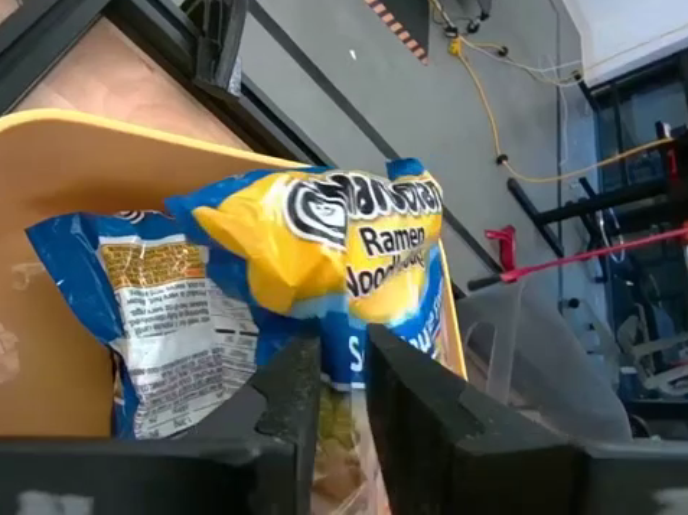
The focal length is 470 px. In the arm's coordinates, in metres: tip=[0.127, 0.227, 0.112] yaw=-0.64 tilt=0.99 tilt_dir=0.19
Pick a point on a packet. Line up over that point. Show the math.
Packet: pixel (318, 234)
Spot straight below the gripper: (116, 371)
Offset right in the image ≈ -0.012 m (measured in the arm's xy plane; from this camera angle, the point appears right of the landing spot)
Offset up in the image ≈ 0.023 m
Image right, in the arm's axes = (cos(yaw), sin(yaw)) = (cos(-0.64), sin(-0.64)) = (0.802, -0.597)
Image up, in the arm's axes = (-sin(yaw), cos(yaw)) = (0.597, 0.802)
Move = offset right · image right + offset up · image up = -0.012 · (0.802, -0.597) + 0.023 · (0.597, 0.802) = (0.004, 0.026) m
Target = tip + move = (0.127, 0.227) + (0.004, 0.026) = (0.131, 0.253) m
Length of the move = √(0.004² + 0.026²) = 0.026 m
Lined up before the move (within 0.02 m)? 0.026 ≥ 0.02, so no
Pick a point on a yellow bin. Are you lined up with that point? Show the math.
Yellow bin: pixel (7, 362)
Spot straight below the gripper: (116, 371)
Offset right in the image ≈ -0.039 m
Offset up in the image ≈ 0.001 m
Image right, in the arm's axes = (cos(yaw), sin(yaw)) = (cos(-0.64), sin(-0.64)) = (0.802, -0.597)
Image up, in the arm's axes = (-sin(yaw), cos(yaw)) = (0.597, 0.802)
Move = offset right · image right + offset up · image up = -0.039 · (0.802, -0.597) + 0.001 · (0.597, 0.802) = (-0.031, 0.024) m
Target = tip + move = (0.127, 0.227) + (-0.031, 0.024) = (0.096, 0.251) m
Length of the move = √((-0.031)² + 0.024²) = 0.039 m
Lined up (within 0.02 m)? 0.039 ≥ 0.02, so no
